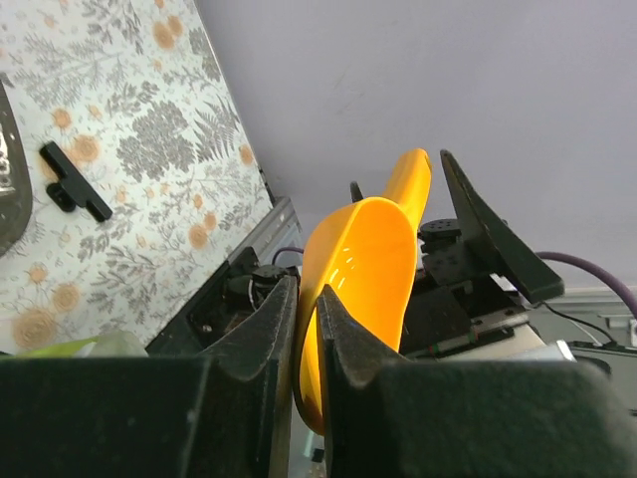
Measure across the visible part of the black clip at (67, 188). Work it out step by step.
Actual size ~ 4.1 cm
Opposite edges: (54, 200), (83, 176)
Size in the image = sqrt((83 - 54)**2 + (200 - 176)**2) = 38 px
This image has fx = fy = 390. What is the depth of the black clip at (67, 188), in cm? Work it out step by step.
Distance = focal length * actual size / size in the image = 390 * 4.1 / 38 = 42.1 cm
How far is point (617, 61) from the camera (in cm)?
55.0
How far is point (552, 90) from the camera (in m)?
0.594
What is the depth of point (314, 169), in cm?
80.3
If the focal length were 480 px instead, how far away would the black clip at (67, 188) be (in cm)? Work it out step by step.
Distance = focal length * actual size / size in the image = 480 * 4.1 / 38 = 51.8 cm
